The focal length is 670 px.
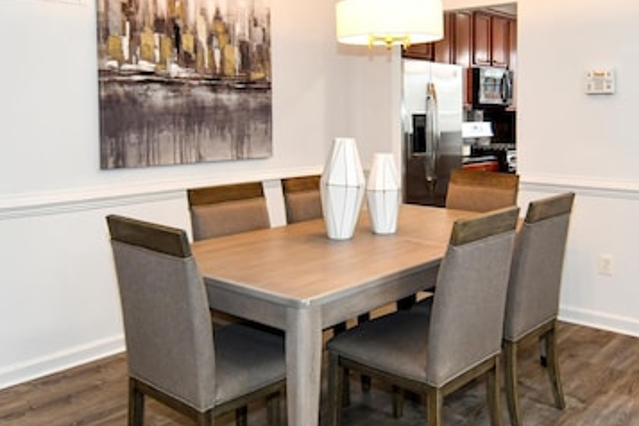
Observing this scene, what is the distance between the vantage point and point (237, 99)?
4014 mm

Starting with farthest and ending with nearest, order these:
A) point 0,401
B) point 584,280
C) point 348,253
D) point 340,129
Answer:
point 340,129 > point 584,280 > point 0,401 > point 348,253

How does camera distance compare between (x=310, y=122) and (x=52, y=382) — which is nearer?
(x=52, y=382)

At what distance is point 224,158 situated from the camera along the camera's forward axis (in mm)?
3989

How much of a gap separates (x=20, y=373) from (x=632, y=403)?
2785 millimetres

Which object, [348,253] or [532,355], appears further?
[532,355]

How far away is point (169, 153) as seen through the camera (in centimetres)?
371

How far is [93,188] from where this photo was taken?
3.45m

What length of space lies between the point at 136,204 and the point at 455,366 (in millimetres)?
2076

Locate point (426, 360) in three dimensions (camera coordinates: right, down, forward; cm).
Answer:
(35, 48, 220)

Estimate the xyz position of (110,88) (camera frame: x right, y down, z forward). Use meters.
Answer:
(-1.05, -0.63, 3.42)

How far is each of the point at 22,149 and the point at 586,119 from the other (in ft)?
9.87

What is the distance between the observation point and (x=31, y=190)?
3225 mm

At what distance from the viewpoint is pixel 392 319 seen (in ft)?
8.56

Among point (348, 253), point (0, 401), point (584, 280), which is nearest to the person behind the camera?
point (348, 253)

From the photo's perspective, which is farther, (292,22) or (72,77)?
(292,22)

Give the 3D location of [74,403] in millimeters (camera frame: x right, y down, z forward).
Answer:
(-1064, 825, 3043)

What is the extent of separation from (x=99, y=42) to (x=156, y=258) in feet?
5.95

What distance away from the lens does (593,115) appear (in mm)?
3788

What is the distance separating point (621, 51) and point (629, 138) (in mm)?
493

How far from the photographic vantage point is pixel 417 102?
502cm

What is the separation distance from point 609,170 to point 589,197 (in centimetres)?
19

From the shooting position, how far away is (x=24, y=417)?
2919 millimetres
